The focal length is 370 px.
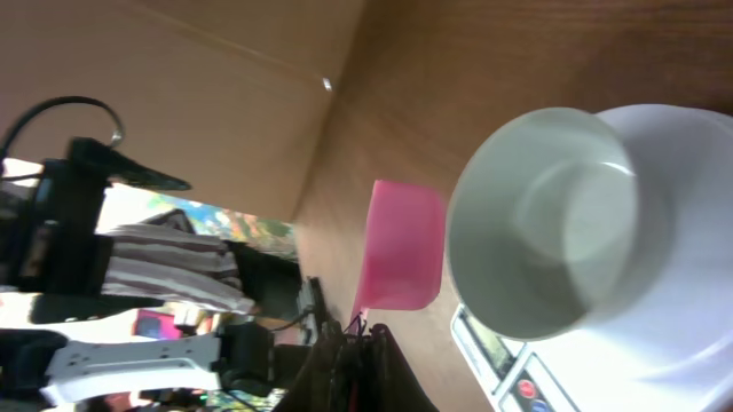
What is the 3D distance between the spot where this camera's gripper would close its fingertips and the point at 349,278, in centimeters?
50.6

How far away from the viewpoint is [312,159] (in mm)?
991

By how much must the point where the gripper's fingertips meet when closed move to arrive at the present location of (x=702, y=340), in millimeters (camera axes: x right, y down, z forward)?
(140, 21, 58)

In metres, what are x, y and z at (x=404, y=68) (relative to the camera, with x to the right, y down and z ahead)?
(0.065, -0.215, 0.580)

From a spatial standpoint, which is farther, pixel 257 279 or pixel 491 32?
pixel 257 279

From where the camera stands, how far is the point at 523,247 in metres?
0.237

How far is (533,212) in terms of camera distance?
239 mm

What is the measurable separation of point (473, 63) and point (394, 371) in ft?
1.350

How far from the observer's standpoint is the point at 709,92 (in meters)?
0.202

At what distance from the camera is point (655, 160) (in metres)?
0.180

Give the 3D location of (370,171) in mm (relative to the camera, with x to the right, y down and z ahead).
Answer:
(12, -57, 611)

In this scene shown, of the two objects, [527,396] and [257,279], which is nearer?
[527,396]

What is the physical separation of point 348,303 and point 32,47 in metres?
0.813

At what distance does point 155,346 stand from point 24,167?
2.129 ft

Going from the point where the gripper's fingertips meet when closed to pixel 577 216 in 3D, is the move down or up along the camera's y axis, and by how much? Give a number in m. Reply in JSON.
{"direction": "up", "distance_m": 0.029}

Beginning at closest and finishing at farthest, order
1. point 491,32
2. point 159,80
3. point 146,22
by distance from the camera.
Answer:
1. point 491,32
2. point 146,22
3. point 159,80

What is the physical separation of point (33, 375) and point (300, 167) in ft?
2.225

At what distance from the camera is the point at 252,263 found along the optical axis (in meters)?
1.319

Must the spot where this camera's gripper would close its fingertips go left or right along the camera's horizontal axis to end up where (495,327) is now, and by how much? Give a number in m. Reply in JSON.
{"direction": "right", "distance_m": 0.069}

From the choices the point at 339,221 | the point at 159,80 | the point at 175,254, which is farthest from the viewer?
the point at 175,254

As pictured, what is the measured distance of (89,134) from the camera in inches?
32.53

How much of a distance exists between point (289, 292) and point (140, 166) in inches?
42.33

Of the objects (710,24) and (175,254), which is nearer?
(710,24)

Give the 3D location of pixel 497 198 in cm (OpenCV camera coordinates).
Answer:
(8.9, -0.5, 24.7)

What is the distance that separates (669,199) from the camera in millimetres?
170

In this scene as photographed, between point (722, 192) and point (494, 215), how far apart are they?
0.372 feet

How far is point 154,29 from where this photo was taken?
77.8 centimetres
